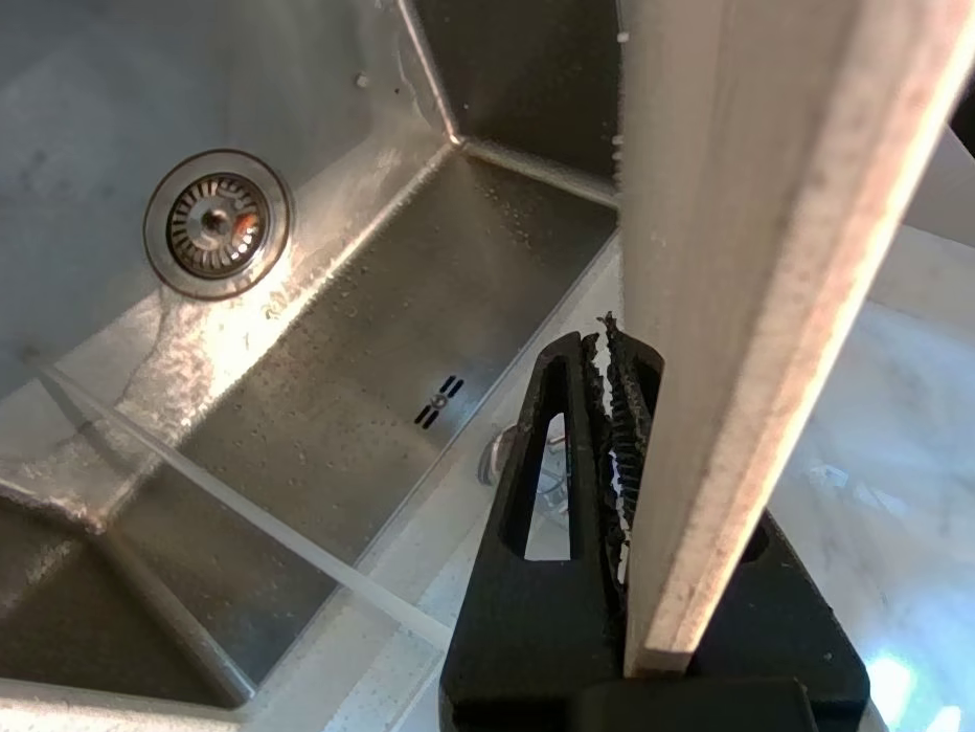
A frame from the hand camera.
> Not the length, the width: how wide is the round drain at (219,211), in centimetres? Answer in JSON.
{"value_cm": 10.6}
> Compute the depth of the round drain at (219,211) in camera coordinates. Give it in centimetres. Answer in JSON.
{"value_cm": 50.3}
